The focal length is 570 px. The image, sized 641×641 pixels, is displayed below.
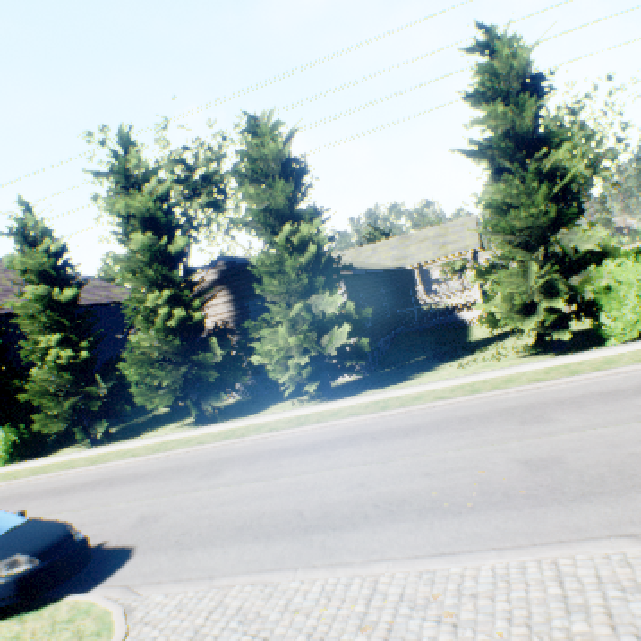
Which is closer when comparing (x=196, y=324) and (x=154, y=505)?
(x=154, y=505)

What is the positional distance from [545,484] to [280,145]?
52.0ft

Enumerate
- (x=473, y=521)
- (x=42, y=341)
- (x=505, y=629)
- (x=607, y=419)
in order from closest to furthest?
(x=505, y=629)
(x=473, y=521)
(x=607, y=419)
(x=42, y=341)

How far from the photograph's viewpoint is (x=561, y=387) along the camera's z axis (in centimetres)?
1437

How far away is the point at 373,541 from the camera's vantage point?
26.4 ft

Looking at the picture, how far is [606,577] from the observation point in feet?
18.7

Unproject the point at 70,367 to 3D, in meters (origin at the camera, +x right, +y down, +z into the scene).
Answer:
(-10.58, 2.10, 24.51)

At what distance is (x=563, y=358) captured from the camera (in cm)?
1740

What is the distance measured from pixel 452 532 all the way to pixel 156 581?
15.0 feet

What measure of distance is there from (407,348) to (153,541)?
21.0 metres

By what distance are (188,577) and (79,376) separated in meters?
18.8

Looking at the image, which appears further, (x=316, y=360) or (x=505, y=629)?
(x=316, y=360)

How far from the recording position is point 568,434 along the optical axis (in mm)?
10613

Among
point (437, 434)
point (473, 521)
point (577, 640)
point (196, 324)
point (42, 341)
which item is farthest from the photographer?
point (42, 341)

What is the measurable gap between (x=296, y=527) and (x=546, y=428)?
5441mm

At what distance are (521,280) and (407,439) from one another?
26.6ft

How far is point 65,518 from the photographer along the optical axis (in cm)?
1390

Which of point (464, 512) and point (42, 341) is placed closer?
point (464, 512)

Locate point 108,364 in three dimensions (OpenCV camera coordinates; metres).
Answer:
(-9.58, 2.07, 26.12)

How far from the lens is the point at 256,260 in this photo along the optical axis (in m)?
20.4

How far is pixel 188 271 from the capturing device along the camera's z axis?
2390 centimetres

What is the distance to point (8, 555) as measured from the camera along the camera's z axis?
8646mm

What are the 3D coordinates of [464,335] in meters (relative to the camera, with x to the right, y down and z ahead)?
(7.68, 0.90, 30.26)
